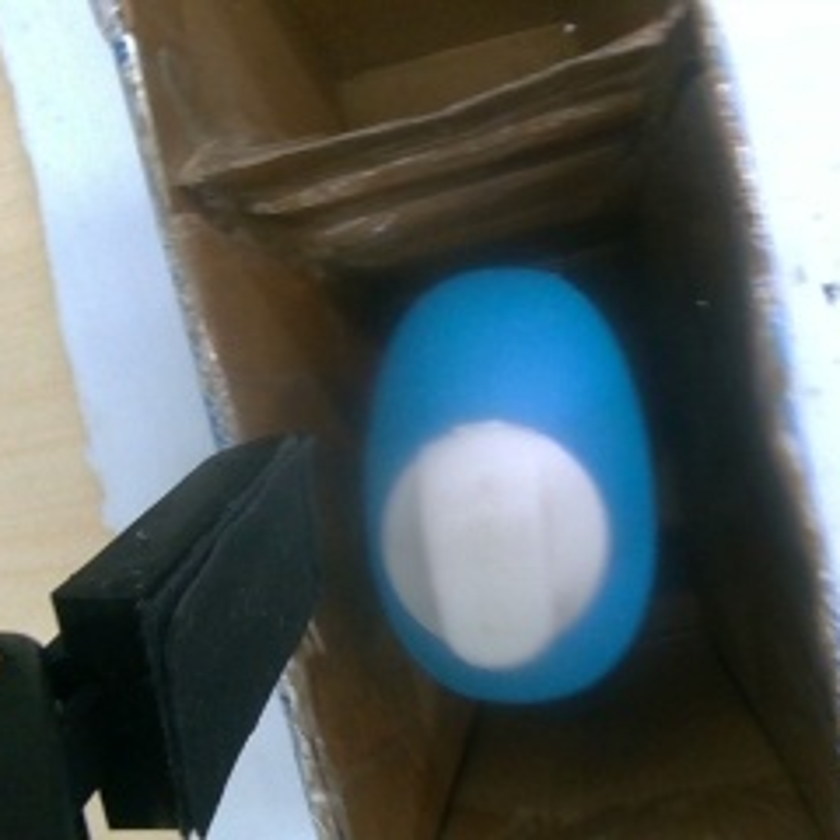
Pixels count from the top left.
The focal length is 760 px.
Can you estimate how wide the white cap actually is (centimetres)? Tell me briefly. About 3.2 centimetres, judging by the image.
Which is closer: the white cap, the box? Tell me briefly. the white cap
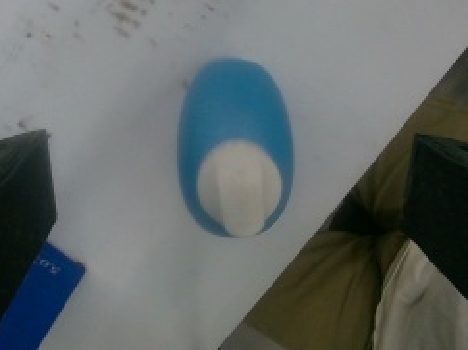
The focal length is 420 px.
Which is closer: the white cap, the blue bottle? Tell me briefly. the white cap
